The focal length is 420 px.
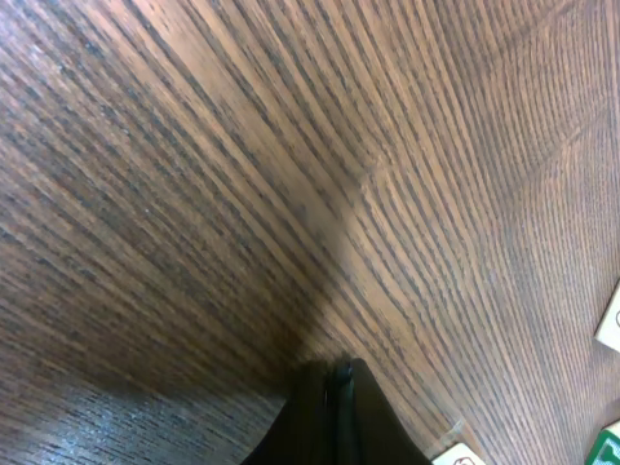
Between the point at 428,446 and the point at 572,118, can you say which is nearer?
the point at 572,118

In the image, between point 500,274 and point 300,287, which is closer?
point 300,287

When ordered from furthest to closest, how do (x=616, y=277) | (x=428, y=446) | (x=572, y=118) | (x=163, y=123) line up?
(x=616, y=277)
(x=428, y=446)
(x=572, y=118)
(x=163, y=123)

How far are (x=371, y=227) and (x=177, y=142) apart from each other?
0.043 meters

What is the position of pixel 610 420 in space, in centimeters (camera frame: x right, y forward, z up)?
(17.5, 23.1, -11.0)

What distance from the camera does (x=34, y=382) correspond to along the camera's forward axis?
0.067 meters

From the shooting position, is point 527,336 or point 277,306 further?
point 527,336

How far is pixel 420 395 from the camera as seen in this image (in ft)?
0.397

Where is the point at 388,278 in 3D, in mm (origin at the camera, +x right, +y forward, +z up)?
(18, 96, -11)

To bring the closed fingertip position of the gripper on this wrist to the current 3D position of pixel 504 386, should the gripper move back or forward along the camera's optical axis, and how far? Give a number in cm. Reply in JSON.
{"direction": "forward", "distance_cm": 5.1}

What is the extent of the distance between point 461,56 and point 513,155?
0.106 ft

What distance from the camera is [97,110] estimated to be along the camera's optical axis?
0.058 metres

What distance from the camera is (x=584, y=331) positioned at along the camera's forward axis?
0.541 feet

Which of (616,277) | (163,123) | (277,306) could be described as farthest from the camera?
(616,277)

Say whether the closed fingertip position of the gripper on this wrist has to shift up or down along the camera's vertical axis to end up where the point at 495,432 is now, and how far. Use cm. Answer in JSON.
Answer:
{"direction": "down", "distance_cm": 4.3}

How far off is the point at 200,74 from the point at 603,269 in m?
0.162

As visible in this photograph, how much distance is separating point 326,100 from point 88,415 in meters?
0.068

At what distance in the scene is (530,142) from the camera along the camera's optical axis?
4.10 inches

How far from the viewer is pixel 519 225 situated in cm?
11.5

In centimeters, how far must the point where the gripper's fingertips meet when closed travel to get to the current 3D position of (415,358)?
3.0

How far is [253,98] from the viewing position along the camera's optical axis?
0.220 ft

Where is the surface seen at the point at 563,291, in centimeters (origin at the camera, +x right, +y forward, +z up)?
(9.0, 14.2, -2.1)

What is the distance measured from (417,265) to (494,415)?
89mm

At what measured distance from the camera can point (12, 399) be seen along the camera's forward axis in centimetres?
6.6

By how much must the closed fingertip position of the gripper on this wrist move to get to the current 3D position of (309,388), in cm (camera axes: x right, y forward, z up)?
(-0.6, -1.8, 0.5)

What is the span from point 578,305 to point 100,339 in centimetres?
16.0

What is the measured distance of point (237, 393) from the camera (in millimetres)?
87
